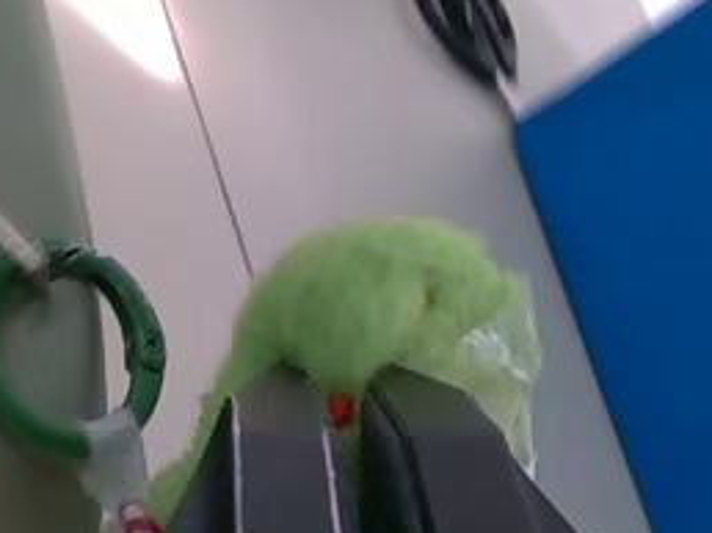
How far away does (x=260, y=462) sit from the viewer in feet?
0.235

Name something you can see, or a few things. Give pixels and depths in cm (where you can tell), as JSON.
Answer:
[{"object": "green plush keychain", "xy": [373, 316], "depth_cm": 9.5}, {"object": "green ring", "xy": [59, 352]}]

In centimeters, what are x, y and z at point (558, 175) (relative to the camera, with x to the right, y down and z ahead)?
(8.5, -3.8, 48.4)

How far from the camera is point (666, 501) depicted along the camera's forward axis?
17.02 inches

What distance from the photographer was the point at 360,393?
91mm

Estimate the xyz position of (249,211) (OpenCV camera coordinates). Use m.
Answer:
(-0.035, -0.018, 0.356)

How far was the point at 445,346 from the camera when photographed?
0.097 metres

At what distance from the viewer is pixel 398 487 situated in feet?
0.240

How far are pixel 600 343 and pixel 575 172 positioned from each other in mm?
73

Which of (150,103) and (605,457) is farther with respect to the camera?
(605,457)

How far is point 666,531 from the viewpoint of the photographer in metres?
0.431

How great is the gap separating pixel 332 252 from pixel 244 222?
0.253 meters

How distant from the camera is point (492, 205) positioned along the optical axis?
46.9 centimetres

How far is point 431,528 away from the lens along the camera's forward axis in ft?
0.222

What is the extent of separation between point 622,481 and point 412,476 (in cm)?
38.5

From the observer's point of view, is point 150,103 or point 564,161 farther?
point 564,161

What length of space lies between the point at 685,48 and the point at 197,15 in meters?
0.192
